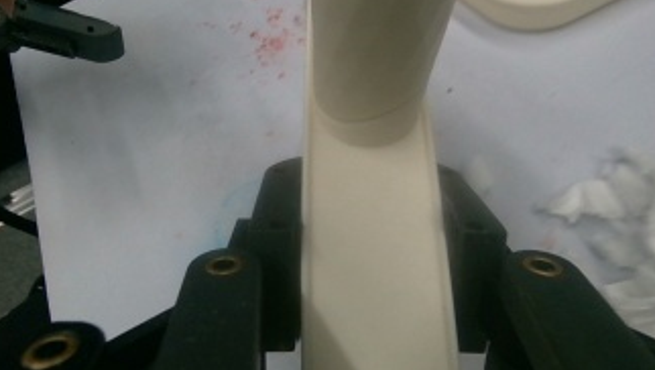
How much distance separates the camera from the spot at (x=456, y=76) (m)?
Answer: Around 0.234 metres.
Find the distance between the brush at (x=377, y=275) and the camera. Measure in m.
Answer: About 0.080 metres from the camera.
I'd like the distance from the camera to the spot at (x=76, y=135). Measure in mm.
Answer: 265 millimetres or so.
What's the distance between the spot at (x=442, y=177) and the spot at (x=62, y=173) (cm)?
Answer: 23.1 centimetres
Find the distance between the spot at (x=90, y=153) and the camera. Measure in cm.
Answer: 25.3 centimetres, roughly.
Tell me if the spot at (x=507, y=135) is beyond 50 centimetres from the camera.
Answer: Nope.
